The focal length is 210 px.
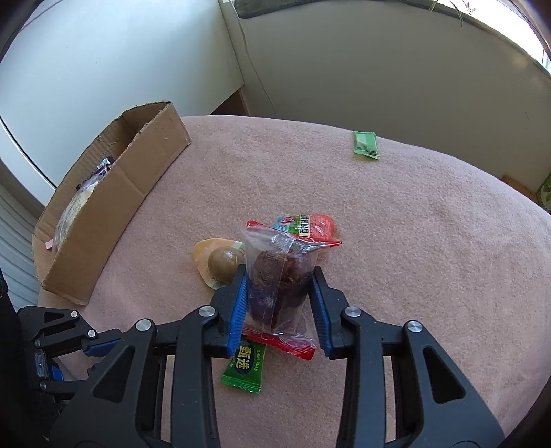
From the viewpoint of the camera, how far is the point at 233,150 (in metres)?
0.215

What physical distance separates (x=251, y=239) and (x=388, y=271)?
9.3cm

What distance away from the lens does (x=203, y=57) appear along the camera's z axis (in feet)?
1.429

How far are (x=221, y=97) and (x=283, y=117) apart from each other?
220mm

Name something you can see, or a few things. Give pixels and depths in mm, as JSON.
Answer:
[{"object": "cardboard box", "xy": [114, 203], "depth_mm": 167}, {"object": "dark red-brown snack", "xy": [279, 279], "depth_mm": 96}, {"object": "green bar packet", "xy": [245, 365], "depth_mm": 104}, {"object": "packed brown egg", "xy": [222, 262], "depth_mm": 137}]

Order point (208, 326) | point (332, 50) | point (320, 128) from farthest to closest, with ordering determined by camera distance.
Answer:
point (332, 50)
point (320, 128)
point (208, 326)

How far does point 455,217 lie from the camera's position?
12.9 centimetres

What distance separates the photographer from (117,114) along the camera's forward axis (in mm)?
302

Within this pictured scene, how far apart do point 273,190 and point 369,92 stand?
19.30 inches

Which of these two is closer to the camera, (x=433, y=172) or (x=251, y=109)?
(x=433, y=172)

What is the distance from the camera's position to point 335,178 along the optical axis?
17.3 cm

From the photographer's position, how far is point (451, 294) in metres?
0.103

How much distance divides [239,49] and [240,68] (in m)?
0.071

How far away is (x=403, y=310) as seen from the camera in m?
0.109

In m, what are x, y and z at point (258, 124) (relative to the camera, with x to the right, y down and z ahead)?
(-0.022, -0.109, 0.233)

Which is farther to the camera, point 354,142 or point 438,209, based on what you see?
point 354,142

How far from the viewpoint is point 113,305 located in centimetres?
14.2

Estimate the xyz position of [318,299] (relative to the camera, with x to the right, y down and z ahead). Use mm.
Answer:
(18, 36, 88)
